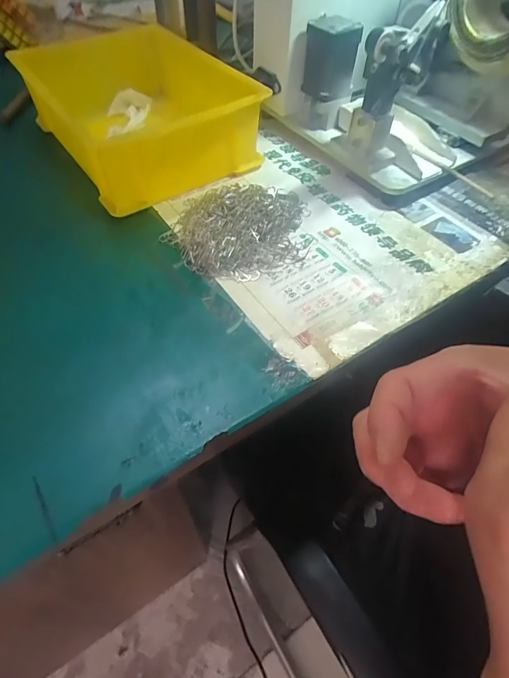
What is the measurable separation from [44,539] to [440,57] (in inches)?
20.96

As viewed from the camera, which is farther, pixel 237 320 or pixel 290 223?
pixel 290 223

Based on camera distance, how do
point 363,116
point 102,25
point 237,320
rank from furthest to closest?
point 102,25, point 363,116, point 237,320

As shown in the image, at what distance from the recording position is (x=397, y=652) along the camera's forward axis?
0.955 ft

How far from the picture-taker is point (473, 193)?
15.66 inches

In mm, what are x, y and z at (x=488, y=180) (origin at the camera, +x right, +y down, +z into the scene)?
(242, -163, 416)

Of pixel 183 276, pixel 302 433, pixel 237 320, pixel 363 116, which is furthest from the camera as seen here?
pixel 302 433

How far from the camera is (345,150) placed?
0.403m

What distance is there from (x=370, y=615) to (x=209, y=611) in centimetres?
62.3

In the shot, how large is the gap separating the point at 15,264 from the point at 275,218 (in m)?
0.228

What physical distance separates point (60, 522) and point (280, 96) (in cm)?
44.7

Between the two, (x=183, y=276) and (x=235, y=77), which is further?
(x=235, y=77)

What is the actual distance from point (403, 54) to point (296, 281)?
0.180 meters

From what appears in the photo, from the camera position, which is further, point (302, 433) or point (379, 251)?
point (302, 433)

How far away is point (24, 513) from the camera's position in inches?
8.59

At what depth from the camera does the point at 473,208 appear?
1.277 ft

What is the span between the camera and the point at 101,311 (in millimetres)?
307

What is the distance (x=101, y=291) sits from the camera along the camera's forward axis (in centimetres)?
31.9

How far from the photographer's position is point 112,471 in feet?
0.762

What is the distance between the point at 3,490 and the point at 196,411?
0.374 ft

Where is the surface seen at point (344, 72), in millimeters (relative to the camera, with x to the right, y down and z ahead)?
(90, -267, 404)

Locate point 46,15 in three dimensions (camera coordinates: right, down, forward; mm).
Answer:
(-330, -514, 640)

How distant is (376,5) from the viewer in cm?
42.3
